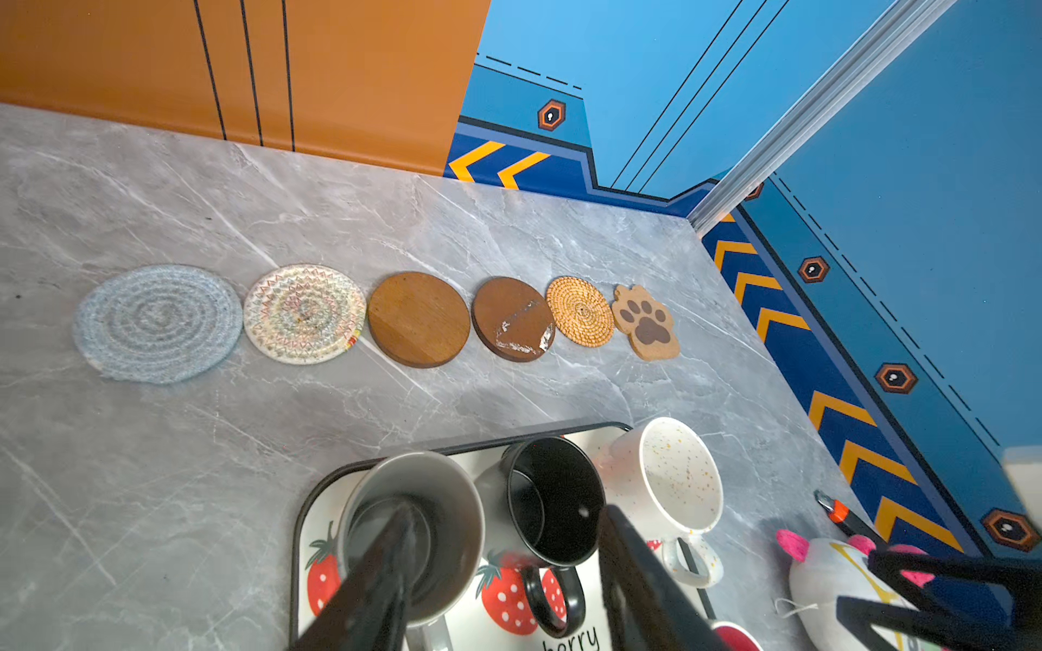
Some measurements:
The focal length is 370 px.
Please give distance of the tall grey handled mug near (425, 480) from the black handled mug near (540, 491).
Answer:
0.134 meters
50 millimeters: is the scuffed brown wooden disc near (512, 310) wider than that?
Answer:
Yep
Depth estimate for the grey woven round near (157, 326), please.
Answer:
0.299 meters
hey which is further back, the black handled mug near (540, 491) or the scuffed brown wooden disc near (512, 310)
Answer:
The scuffed brown wooden disc
